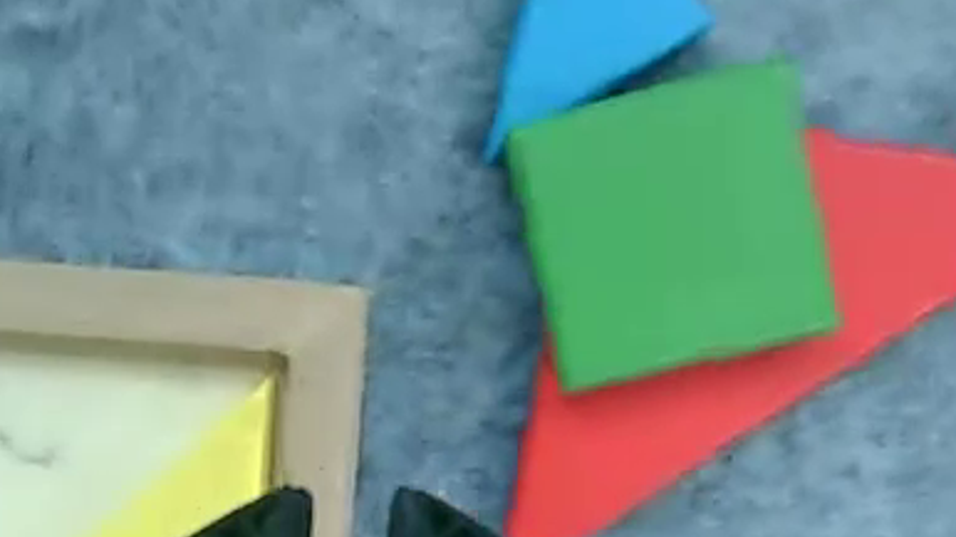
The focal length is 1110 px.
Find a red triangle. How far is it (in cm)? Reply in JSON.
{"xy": [922, 223], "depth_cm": 14.3}
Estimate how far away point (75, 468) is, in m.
0.168
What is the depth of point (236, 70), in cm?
16.3
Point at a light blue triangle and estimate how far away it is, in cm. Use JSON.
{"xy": [610, 3], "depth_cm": 14.7}
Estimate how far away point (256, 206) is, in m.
0.164
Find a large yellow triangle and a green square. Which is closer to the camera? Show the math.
Large yellow triangle: at (224, 473), depth ≈ 16.0 cm
Green square: at (664, 194), depth ≈ 13.8 cm
Comparison: 13.8 < 16.0
Closer: green square
